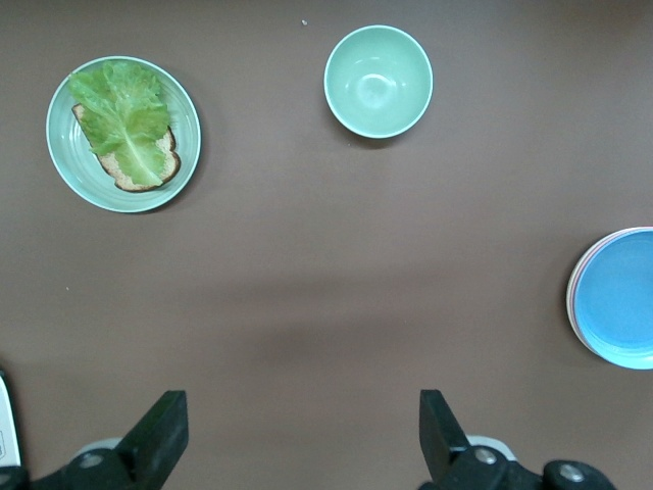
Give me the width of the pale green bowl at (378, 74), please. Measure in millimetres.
To fit around the pale green bowl at (378, 74), the fingers should spread 137 millimetres.
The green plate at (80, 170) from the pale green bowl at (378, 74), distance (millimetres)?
Taking depth into account, the green plate at (80, 170) and the pale green bowl at (378, 74) are 422 millimetres apart.
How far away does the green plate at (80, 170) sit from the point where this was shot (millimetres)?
The z-distance from the camera to the green plate at (80, 170) is 532 millimetres.
